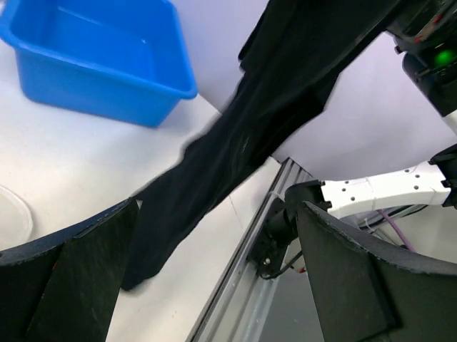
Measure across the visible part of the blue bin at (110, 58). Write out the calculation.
Actual size ≈ 29.7 cm
Edges: (17, 63), (189, 63)
Size in the image = 189 - 17 = 172 px
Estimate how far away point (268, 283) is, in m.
0.518
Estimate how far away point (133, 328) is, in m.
0.363
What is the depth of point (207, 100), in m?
0.835
